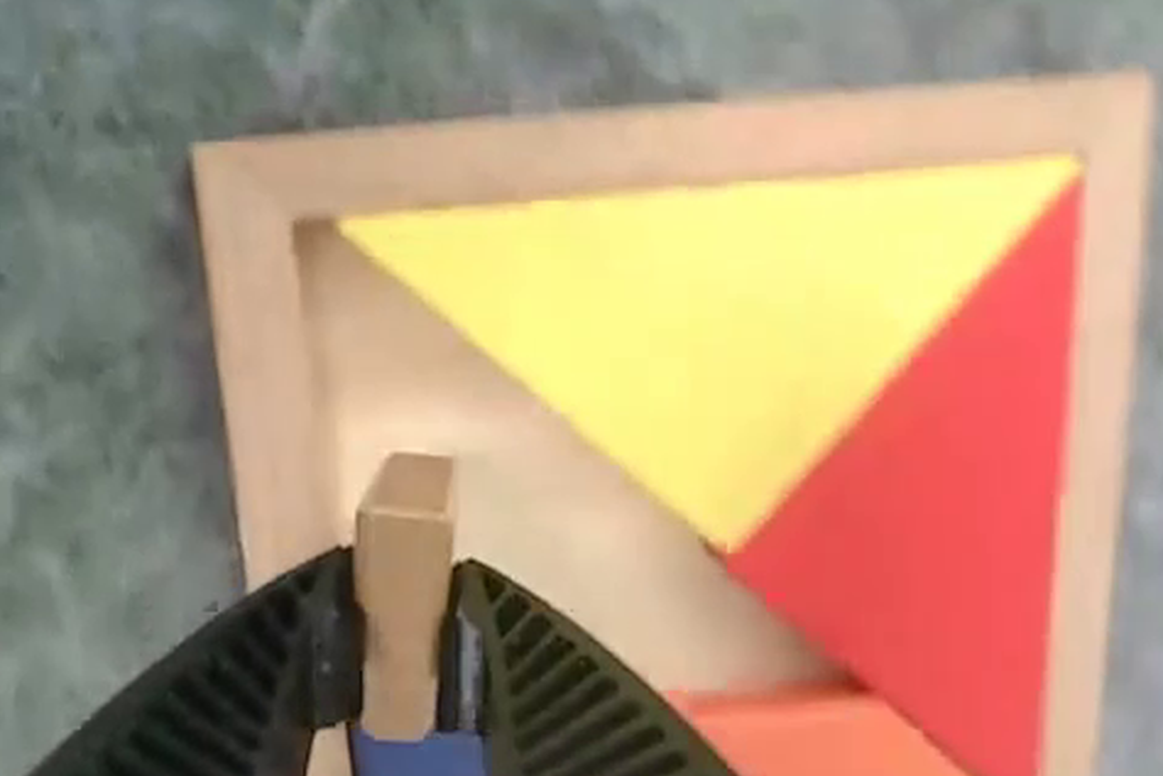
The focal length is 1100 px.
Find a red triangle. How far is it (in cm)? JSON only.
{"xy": [943, 493], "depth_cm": 15.0}
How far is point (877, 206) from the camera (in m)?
0.139
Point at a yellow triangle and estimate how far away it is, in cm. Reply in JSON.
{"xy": [711, 319], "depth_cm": 13.9}
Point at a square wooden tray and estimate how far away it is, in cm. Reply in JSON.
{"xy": [238, 392], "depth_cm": 13.1}
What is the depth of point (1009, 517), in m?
0.153
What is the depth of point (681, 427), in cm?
14.2
